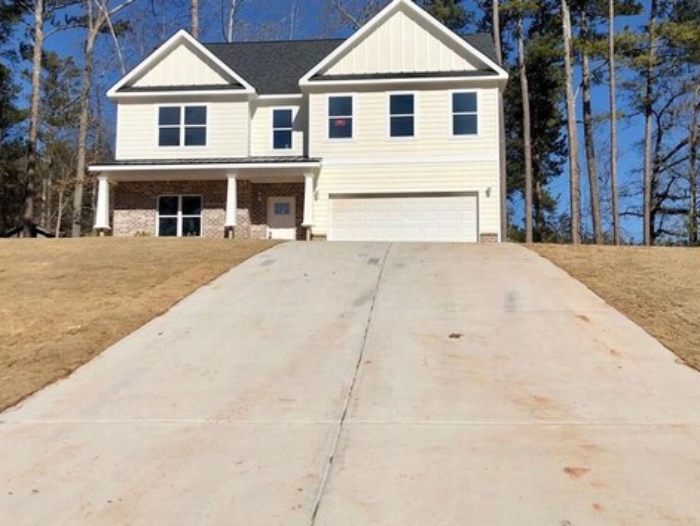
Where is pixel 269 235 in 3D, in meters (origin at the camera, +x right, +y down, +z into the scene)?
(-2.47, -0.85, 21.18)

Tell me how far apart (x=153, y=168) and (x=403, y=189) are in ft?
24.3

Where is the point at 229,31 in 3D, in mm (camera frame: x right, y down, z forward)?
(-6020, -11551, 34392)

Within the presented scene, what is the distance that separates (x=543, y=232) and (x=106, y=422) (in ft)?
116

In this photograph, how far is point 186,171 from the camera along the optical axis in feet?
67.3

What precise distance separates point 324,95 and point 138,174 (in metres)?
6.12

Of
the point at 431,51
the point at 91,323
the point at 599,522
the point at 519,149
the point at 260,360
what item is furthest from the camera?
the point at 519,149

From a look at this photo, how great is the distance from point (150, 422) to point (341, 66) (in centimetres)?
1762

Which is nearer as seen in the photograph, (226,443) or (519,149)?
(226,443)

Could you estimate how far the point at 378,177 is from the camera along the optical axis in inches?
803

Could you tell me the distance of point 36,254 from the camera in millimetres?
13102

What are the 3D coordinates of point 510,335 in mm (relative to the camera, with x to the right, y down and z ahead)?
(1686, 757, 7353)

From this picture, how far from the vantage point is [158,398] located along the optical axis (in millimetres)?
5728

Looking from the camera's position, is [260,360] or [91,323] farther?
[91,323]

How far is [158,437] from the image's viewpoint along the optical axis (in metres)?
4.86

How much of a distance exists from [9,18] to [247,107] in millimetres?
17059

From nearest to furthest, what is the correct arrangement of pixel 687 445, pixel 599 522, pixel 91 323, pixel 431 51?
pixel 599 522 → pixel 687 445 → pixel 91 323 → pixel 431 51

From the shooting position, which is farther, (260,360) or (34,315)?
(34,315)

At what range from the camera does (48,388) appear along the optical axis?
6056mm

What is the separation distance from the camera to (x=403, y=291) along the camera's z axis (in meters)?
9.59

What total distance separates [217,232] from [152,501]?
1752 cm

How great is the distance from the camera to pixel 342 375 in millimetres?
6185

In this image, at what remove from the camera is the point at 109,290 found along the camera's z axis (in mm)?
9775
